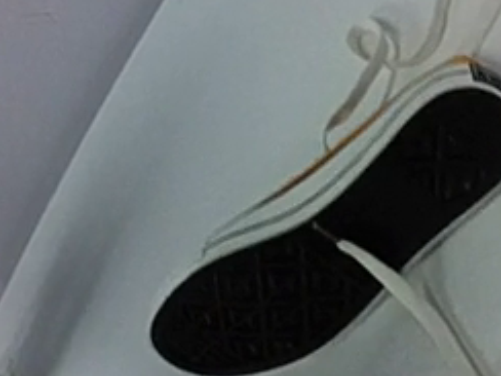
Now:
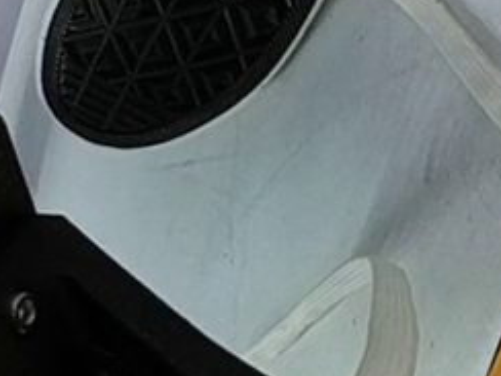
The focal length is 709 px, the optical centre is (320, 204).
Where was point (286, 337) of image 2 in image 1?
out of view
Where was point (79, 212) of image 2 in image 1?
out of view
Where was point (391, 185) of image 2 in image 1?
out of view
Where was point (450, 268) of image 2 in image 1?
out of view
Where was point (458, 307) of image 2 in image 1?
out of view
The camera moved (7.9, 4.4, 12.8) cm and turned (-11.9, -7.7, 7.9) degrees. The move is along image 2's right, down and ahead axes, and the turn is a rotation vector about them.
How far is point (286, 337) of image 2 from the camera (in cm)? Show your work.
Same point in image 1: out of view, so can't triangulate
Depth: about 26.6 cm
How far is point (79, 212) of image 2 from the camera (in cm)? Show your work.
Same point in image 1: out of view, so can't triangulate
Depth: about 42.7 cm
